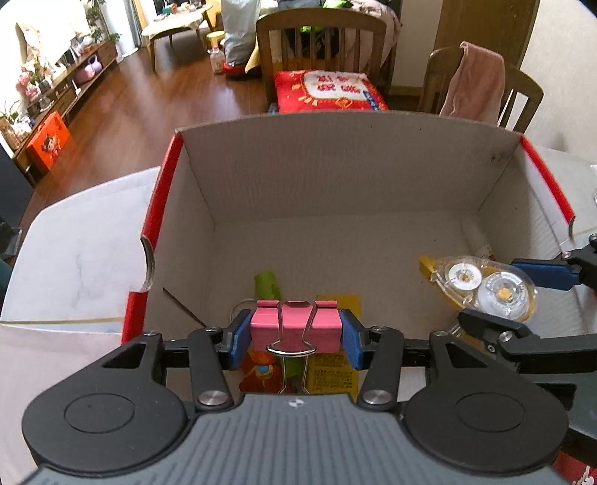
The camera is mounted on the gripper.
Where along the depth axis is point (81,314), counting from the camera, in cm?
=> 20.9cm.
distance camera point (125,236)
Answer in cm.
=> 25.4cm.
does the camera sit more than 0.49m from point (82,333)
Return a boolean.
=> False
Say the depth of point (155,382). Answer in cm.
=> 6.2cm.
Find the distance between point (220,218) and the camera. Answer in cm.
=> 23.8cm.
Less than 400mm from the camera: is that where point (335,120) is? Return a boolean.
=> True
